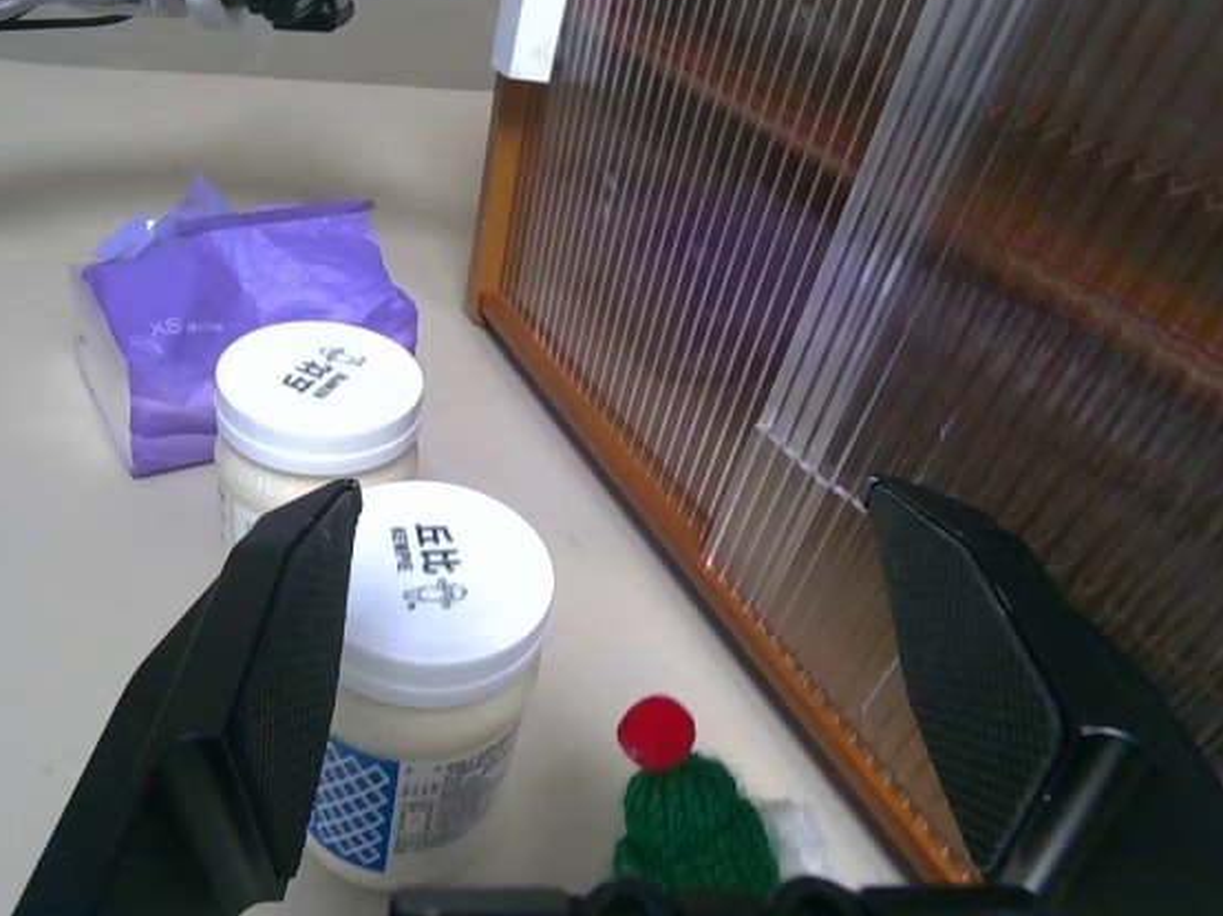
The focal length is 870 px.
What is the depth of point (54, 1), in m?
0.33
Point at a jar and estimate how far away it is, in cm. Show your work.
Location: (318, 402)
Edge pixels: (219, 433), (416, 433)
Apparent span = 416 − 219 = 197 px
Actual span ≈ 4.9 cm
Depth = focal length × actual span ÷ apparent span = 870 × 4.9 ÷ 197 = 21.6 cm
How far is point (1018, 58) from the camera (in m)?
0.19
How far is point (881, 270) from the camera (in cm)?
22.4
